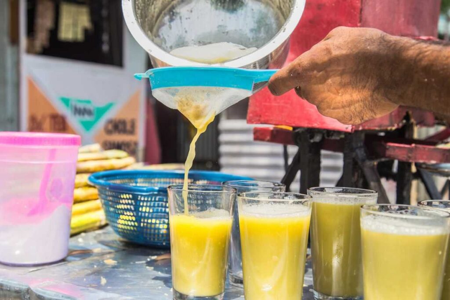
the drinking glass at column 235, row 228 length: 13.2 cm.
max dimension of the blue plastic colander at column 146, row 201: 21.4 cm.
depth reading for the blue plastic strainer at column 203, row 85: 82.2 cm.
